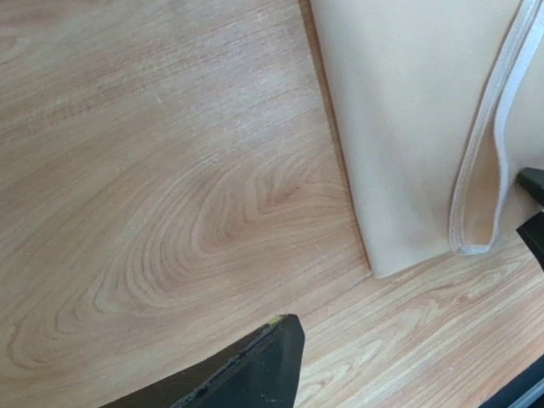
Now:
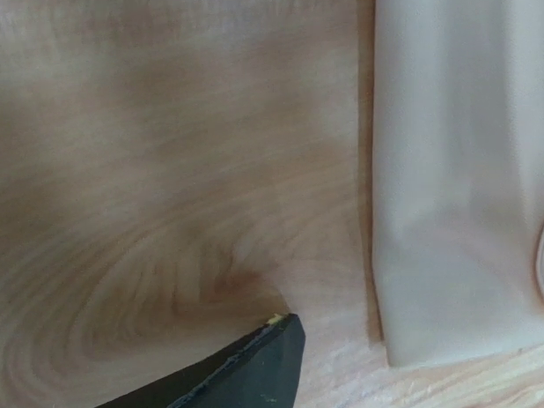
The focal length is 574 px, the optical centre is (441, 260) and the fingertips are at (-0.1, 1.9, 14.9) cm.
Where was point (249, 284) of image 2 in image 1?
[285, 200]
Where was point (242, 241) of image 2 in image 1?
[277, 173]
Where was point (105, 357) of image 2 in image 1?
[211, 251]
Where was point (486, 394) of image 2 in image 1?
[455, 276]
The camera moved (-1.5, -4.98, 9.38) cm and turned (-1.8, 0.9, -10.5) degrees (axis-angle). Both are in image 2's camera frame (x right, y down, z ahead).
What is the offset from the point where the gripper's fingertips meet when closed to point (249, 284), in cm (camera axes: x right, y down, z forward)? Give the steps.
Same point in image 1: (285, 200)
Lens distortion: small
Without the rotation = (285, 200) rotated by (1.8, -0.9, 10.5) degrees = (290, 153)
Parallax in y = 153 − 284 = -131 px
Pixels from centre = 153 − 260 = -107 px
Depth = (focal length × move down − pixels from centre × move ahead) / parallax = (574 × (-4.98) − (-107) × 9.38) / (-131) = (-2858.52 − (-1003.66)) / (-131) = -1854.86 / (-131) = 14.2 cm
Right of the camera = (x − centre x) × depth / focal length = (249 − 441) × 14.2 / 574 = -4.7 cm
Down from the camera = (y − centre y) × depth / focal length = (284 − 260) × 14.2 / 574 = 0.6 cm
Offset = (right, down, depth) − fingertips = (-4.7, 0.6, 14.2) − (-0.1, 1.9, 14.9) = (-4.6, -1.3, -0.7) cm
Between the fingers? maybe
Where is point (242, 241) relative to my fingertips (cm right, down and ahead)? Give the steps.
Same point in image 1: (277, 173)
Lens distortion: small
Without the rotation = (277, 173) rotated by (1.8, -0.9, 10.5) degrees = (287, 124)
Parallax in y = 124 − 241 = -117 px
Pixels from centre = 124 − 260 = -136 px
Depth = (focal length × move down − pixels from centre × move ahead) / parallax = (574 × (-4.98) − (-136) × 9.38) / (-117) = (-2858.52 − (-1275.68)) / (-117) = -1582.84 / (-117) = 13.5 cm
Right of the camera = (x − centre x) × depth / focal length = (242 − 441) × 13.5 / 574 = -4.7 cm
Down from the camera = (y − centre y) × depth / focal length = (241 − 260) × 13.5 / 574 = -0.4 cm
Offset = (right, down, depth) − fingertips = (-4.7, -0.4, 13.5) − (-0.1, 1.9, 14.9) = (-4.6, -2.3, -1.4) cm
Between the fingers? no
